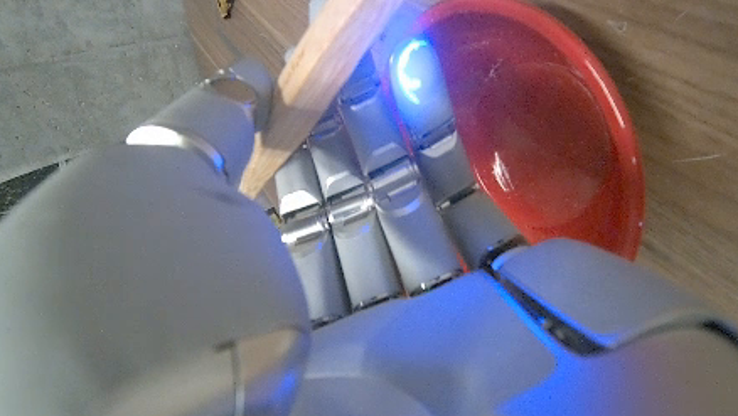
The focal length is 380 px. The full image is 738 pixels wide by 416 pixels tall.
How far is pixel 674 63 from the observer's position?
6.13 inches

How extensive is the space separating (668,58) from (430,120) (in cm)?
11.6

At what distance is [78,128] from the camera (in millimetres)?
814

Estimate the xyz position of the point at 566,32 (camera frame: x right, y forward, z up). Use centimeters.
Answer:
(7.0, 13.5, 5.7)

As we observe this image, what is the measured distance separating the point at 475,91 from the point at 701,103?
0.366ft

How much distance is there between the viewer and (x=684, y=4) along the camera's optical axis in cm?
14.7

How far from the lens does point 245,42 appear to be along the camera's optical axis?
565mm

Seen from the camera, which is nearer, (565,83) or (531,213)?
(565,83)

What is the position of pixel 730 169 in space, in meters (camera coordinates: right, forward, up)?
(0.145, 0.152, 0.014)

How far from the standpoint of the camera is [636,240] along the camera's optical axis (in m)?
0.14

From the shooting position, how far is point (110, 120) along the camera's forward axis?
2.760 feet

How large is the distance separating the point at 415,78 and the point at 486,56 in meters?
0.12

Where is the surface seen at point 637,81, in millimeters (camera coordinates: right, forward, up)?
(119, 168, 51)

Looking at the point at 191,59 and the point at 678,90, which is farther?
the point at 191,59

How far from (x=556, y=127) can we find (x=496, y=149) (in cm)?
4.3

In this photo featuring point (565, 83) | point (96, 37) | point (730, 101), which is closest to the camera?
point (730, 101)

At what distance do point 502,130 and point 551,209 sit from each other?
0.172ft

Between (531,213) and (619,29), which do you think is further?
(531,213)

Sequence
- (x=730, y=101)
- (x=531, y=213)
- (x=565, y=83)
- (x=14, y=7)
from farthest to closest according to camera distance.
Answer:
(x=14, y=7)
(x=531, y=213)
(x=565, y=83)
(x=730, y=101)

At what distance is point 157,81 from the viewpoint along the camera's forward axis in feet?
2.81

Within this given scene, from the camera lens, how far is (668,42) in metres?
0.15

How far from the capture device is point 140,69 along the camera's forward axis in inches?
32.35

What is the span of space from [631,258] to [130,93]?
0.97 meters
